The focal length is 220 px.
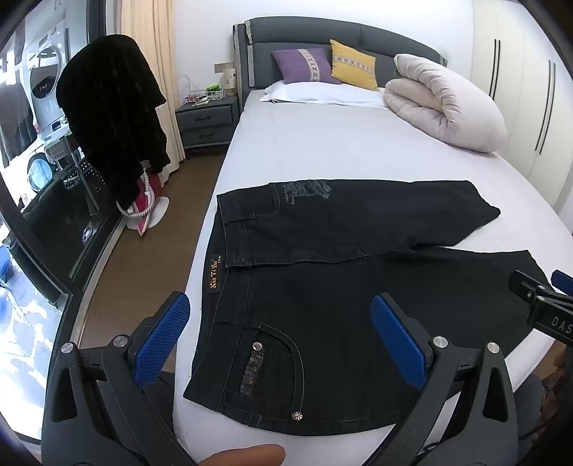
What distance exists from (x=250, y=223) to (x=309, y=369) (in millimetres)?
277

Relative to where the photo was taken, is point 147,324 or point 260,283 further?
point 260,283

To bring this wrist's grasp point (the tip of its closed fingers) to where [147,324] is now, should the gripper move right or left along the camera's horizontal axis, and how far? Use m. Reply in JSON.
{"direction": "left", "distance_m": 0.058}

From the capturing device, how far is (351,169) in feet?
1.884

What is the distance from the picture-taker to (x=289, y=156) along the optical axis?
631 mm

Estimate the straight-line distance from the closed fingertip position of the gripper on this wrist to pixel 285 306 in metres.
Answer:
0.175

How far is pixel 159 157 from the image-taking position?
3.779 ft

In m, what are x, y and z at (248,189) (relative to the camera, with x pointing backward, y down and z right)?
(-0.495, -0.102, -0.073)

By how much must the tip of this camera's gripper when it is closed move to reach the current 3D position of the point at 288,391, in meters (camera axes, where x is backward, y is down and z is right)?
(-0.077, 0.148, 0.009)

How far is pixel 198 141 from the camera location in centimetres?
169.0

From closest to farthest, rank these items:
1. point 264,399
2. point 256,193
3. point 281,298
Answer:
point 264,399
point 281,298
point 256,193

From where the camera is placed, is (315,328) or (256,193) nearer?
(315,328)

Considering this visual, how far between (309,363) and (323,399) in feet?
0.167

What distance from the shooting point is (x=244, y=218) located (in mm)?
423

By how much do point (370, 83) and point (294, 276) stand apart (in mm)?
1771

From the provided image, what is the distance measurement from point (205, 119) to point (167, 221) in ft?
2.825

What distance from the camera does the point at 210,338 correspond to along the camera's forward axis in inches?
10.13

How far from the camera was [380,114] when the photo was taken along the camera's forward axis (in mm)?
1077

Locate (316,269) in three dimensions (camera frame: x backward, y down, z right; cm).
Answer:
(-33.4, 5.5, 5.4)

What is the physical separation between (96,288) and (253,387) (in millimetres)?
1414

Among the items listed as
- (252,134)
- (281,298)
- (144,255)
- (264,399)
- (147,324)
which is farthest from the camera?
(144,255)

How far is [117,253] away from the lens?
121.0 cm

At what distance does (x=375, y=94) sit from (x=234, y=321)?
5.682ft

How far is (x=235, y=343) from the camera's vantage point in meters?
0.253

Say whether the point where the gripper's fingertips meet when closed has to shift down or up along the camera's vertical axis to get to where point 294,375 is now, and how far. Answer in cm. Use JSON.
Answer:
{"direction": "down", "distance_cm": 13.3}

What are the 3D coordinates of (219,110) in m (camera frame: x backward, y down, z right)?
(-1.479, -0.952, -0.473)
